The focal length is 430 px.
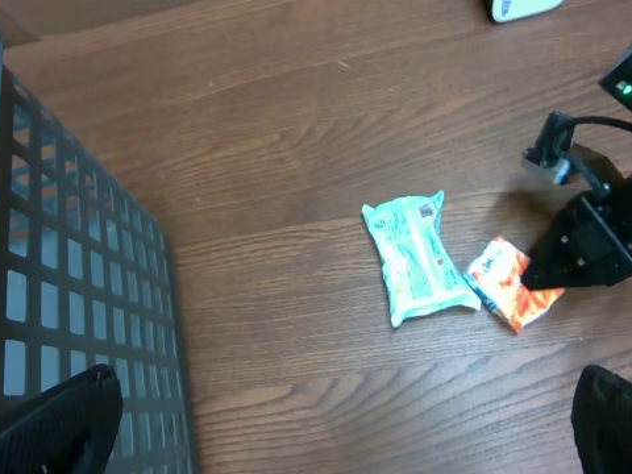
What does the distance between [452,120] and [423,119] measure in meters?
0.032

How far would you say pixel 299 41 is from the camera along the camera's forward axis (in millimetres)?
555

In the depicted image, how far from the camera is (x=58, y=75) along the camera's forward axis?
62.4 centimetres

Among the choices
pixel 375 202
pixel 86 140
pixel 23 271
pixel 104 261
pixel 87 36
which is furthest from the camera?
pixel 87 36

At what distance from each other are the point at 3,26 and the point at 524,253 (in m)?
0.810

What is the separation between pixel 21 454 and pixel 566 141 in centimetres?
36.5

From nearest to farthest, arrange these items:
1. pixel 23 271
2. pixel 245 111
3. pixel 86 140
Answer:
pixel 23 271
pixel 245 111
pixel 86 140

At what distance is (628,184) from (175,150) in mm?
469

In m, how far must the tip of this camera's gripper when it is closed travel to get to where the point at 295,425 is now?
0.333

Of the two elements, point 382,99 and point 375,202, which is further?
point 382,99

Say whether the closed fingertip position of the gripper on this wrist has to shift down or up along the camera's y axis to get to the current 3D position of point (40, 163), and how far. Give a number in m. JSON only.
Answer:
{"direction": "up", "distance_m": 0.079}

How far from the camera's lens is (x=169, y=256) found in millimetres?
447

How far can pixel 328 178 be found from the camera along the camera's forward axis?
18.76 inches

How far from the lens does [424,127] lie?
0.474 m

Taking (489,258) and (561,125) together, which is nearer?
(561,125)

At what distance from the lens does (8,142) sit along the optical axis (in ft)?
0.801

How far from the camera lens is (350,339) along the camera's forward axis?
1.351 ft

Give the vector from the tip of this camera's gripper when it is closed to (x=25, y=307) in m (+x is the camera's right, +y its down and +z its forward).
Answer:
(-0.153, 0.002, 0.130)

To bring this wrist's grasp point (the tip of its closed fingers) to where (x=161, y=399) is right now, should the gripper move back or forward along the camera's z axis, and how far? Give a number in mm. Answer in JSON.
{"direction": "forward", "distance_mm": 248}

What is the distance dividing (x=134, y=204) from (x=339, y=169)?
8.33 inches

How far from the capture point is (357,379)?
0.398 m

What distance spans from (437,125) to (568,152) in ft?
0.569

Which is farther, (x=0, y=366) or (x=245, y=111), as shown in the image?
(x=245, y=111)

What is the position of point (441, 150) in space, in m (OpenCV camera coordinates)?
(0.138, -0.094, 0.460)

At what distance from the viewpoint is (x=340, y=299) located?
42.7 centimetres

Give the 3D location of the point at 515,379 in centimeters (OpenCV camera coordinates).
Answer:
(17.8, 12.7, 36.9)

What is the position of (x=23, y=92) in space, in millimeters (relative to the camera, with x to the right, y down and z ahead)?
(-182, -90, 274)
